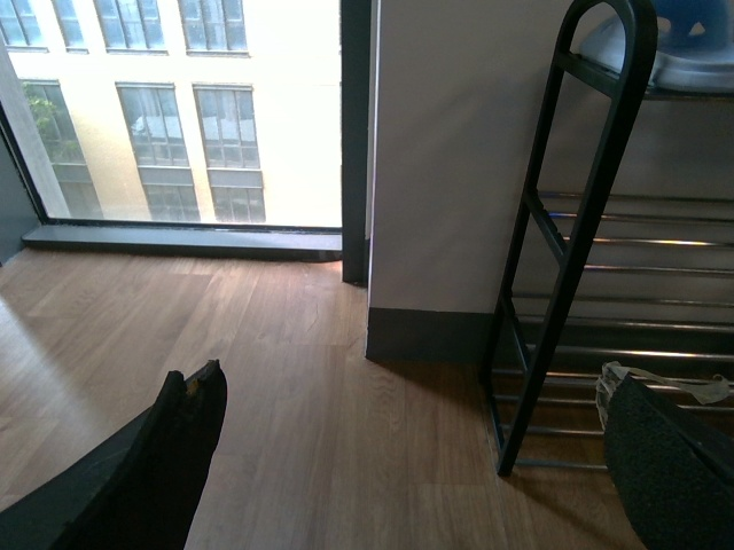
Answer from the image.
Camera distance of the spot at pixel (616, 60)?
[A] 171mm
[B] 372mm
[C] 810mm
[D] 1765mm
B
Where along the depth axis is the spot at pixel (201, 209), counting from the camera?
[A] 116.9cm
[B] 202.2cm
A
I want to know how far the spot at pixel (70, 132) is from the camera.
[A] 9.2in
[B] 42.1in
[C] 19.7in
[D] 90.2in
B
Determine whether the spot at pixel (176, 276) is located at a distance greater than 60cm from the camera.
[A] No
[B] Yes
B
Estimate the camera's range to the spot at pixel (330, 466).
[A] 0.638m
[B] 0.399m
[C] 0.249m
A
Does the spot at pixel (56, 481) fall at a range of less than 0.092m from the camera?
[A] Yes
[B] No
A
